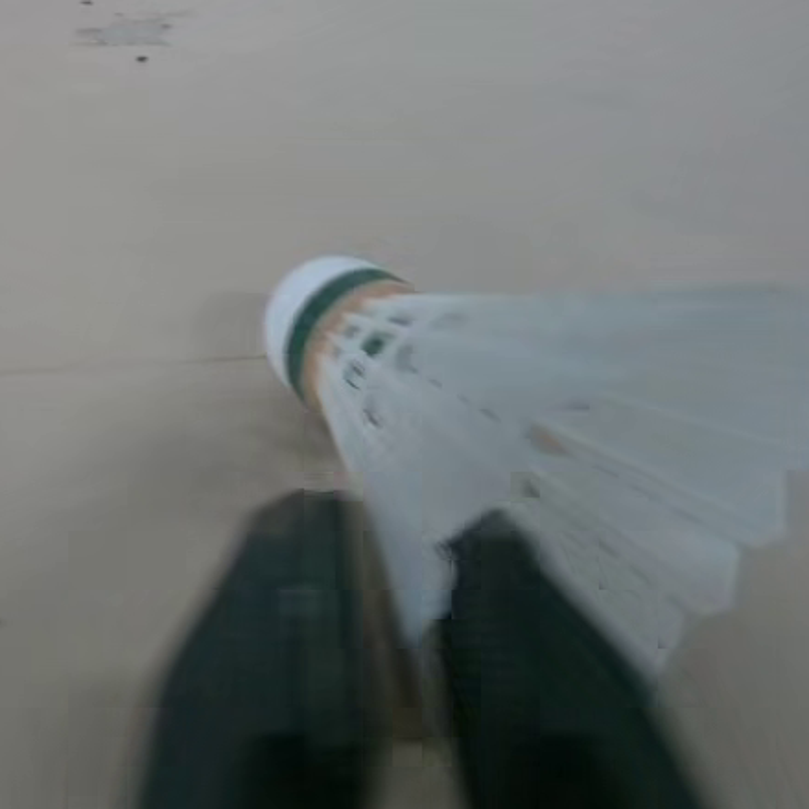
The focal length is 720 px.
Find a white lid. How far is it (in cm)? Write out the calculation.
Pixel: (314, 275)
Edge pixels: (268, 354), (342, 256)
Span in pixels = √((342 - 268)² + (354 - 256)²) = 123 px
True span ≈ 2.0 cm
Depth = focal length · true span / span in pixels = 720 · 2.0 / 123 = 11.7 cm
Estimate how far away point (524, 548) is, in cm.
7.8
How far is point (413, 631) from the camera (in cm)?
7.6
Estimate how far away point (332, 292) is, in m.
0.111
